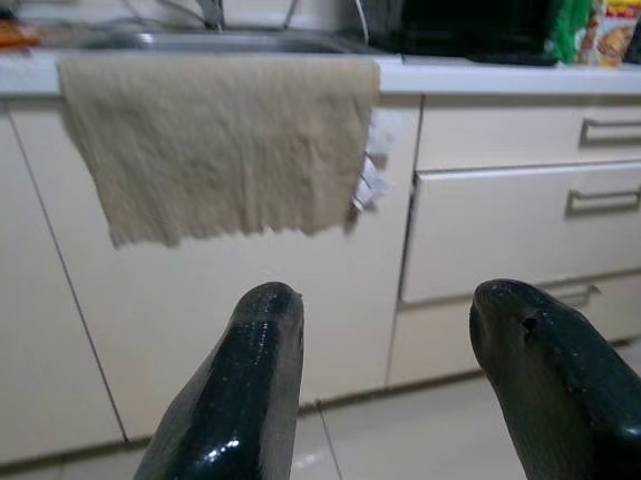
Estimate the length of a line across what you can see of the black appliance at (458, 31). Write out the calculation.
True span ≈ 34.1 cm
Edge pixels: (370, 31), (549, 31)
Span in the image = 549 − 370 = 179 px
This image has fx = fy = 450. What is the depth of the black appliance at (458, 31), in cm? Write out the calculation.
Depth = focal length × true span / span in the image = 450 × 34.1 / 179 = 85.7 cm
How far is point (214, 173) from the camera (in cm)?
64.7
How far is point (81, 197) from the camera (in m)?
0.631
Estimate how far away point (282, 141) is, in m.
0.645
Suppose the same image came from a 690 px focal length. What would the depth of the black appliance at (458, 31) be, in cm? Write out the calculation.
Depth = focal length × true span / span in the image = 690 × 34.1 / 179 = 131.4 cm
